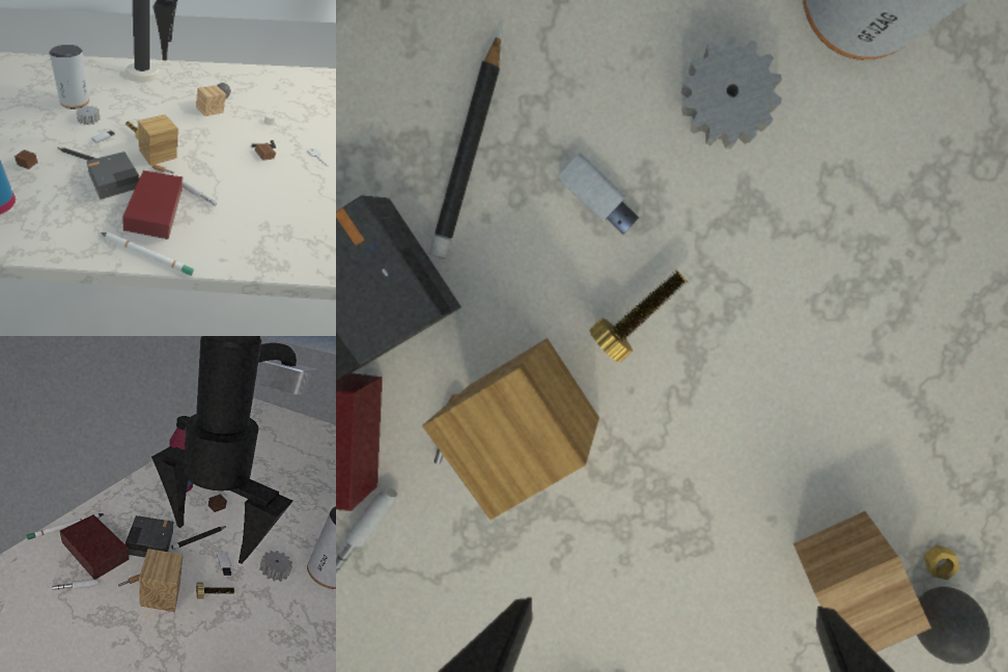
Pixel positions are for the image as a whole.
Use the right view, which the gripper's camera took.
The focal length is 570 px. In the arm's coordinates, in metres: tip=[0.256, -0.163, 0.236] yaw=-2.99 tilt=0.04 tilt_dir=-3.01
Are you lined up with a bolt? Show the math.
Bolt: pixel (644, 308)
Where the gripper would land: (664, 413)
Offset right in the image ≈ -0.012 m
Offset up in the image ≈ 0.061 m
Image right, in the arm's axes = (cos(yaw), sin(yaw)) = (cos(-2.99), sin(-2.99)) = (-0.989, -0.151)
Image up, in the arm's axes = (-sin(yaw), cos(yaw)) = (0.151, -0.989)
Move = offset right × image right + offset up × image up = -0.012 × (-0.989, -0.151) + 0.061 × (0.151, -0.989) = (0.021, -0.059) m
New position = tip + move = (0.256, -0.163) + (0.021, -0.059) = (0.277, -0.222) m
Distance to move = √(0.021² + (-0.059)²) = 0.063 m
Lined up (within 0.02 m)? 0.063 ≥ 0.02, so no
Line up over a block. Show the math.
Block: pixel (516, 430)
Where the gripper would land: (664, 413)
Offset right in the image ≈ -0.068 m
Offset up in the image ≈ 0.014 m (as if seen from straight overhead; perspective puts the point's pixel below the landing spot)
Image right, in the arm's axes = (cos(yaw), sin(yaw)) = (cos(-2.99), sin(-2.99)) = (-0.989, -0.151)
Image up, in the arm's axes = (-sin(yaw), cos(yaw)) = (0.151, -0.989)
Move = offset right × image right + offset up × image up = -0.068 × (-0.989, -0.151) + 0.014 × (0.151, -0.989) = (0.069, -0.004) m
New position = tip + move = (0.256, -0.163) + (0.069, -0.004) = (0.325, -0.167) m
Distance to move = √(0.069² + (-0.004)²) = 0.069 m
Lined up before the move (within 0.02 m)? 0.069 ≥ 0.02, so no
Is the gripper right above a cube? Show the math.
Cube: pixel (863, 582)
Where the gripper would land: (664, 413)
Offset right in the image ≈ 0.101 m
Offset up in the image ≈ -0.073 m
Image right, in the arm's axes = (cos(yaw), sin(yaw)) = (cos(-2.99), sin(-2.99)) = (-0.989, -0.151)
Image up, in the arm's axes = (-sin(yaw), cos(yaw)) = (0.151, -0.989)
Move = offset right × image right + offset up × image up = 0.101 × (-0.989, -0.151) + (-0.073) × (0.151, -0.989) = (-0.111, 0.057) m
New position = tip + move = (0.256, -0.163) + (-0.111, 0.057) = (0.145, -0.106) m
Distance to move = √((-0.111)² + 0.057²) = 0.125 m
Lined up (within 0.02 m)? 0.125 ≥ 0.02, so no
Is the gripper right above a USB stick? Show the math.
USB stick: pixel (596, 193)
Where the gripper would land: (664, 413)
Offset right in the image ≈ -0.036 m
Offset up in the image ≈ 0.119 m
Image right, in the arm's axes = (cos(yaw), sin(yaw)) = (cos(-2.99), sin(-2.99)) = (-0.989, -0.151)
Image up, in the arm's axes = (-sin(yaw), cos(yaw)) = (0.151, -0.989)
Move = offset right × image right + offset up × image up = -0.036 × (-0.989, -0.151) + 0.119 × (0.151, -0.989) = (0.054, -0.112) m
New position = tip + move = (0.256, -0.163) + (0.054, -0.112) = (0.310, -0.275) m
Distance to move = √(0.054² + (-0.112)²) = 0.124 m
Lined up (within 0.02 m)? 0.124 ≥ 0.02, so no
